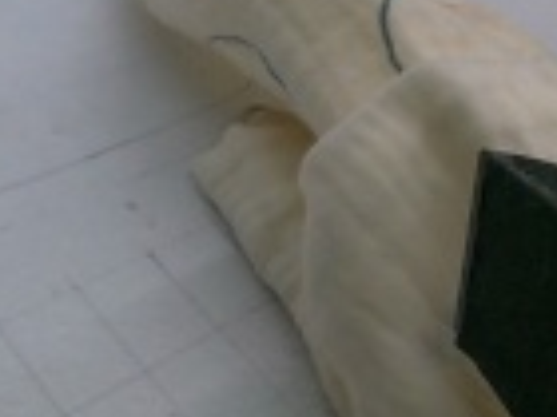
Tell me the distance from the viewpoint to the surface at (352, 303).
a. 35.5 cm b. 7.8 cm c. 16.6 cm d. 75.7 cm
c.
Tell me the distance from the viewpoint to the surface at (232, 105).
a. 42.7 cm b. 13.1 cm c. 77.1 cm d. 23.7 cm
d.
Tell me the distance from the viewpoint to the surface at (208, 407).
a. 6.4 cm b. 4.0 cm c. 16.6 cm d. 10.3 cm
c.
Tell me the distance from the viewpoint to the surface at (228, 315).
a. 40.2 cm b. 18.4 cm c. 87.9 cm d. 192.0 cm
b.
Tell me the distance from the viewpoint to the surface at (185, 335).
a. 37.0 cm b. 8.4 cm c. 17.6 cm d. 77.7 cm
c.
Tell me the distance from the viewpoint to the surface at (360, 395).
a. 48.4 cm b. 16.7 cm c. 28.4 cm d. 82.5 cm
b.
